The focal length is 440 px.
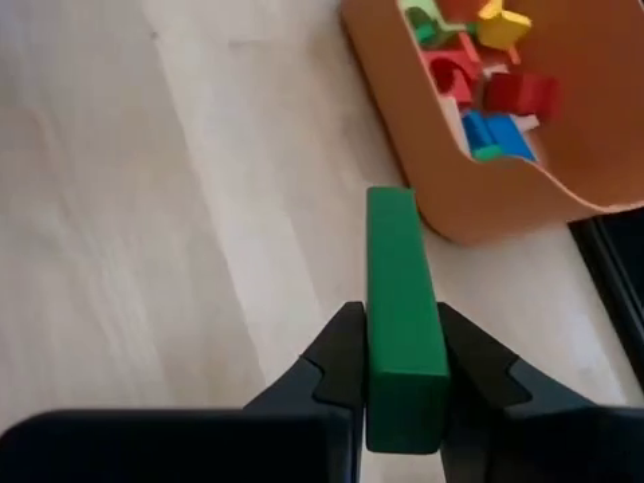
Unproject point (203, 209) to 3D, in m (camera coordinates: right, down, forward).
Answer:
(-0.070, -0.019, 0.264)

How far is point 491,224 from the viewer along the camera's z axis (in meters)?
0.270

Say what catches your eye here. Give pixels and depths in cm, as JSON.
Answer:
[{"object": "long green block", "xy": [400, 309], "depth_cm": 8.7}]

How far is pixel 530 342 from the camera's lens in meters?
0.321

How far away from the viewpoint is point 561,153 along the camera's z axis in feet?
1.191

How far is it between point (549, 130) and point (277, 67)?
0.785ft

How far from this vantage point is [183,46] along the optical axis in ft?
0.964

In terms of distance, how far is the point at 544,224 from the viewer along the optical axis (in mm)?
250

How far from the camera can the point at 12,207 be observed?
230mm

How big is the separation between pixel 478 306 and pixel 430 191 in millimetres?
95

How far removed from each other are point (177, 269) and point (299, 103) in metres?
0.146

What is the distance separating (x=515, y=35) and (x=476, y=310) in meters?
0.231

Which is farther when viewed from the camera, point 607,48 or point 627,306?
point 627,306

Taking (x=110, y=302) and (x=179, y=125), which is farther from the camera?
(x=179, y=125)

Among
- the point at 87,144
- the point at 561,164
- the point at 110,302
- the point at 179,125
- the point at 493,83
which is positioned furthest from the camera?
the point at 561,164

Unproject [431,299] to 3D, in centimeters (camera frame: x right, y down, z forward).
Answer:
(2.3, 1.2, 9.0)

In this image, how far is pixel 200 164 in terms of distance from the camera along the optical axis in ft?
0.894

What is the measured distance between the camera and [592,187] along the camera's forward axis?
1.114 feet
